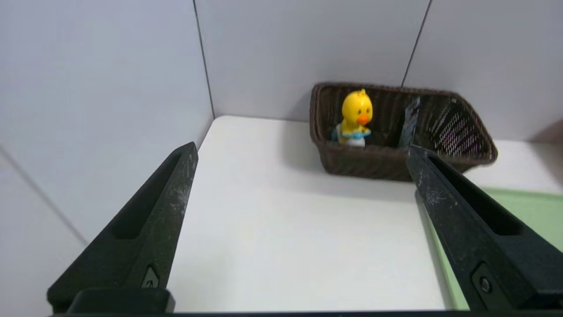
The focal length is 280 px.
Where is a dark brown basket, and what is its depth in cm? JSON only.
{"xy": [450, 133], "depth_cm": 54.3}
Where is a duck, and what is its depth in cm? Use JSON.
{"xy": [350, 131], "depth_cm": 52.8}
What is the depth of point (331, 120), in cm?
61.0
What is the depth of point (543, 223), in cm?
45.6
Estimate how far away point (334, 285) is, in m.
0.39
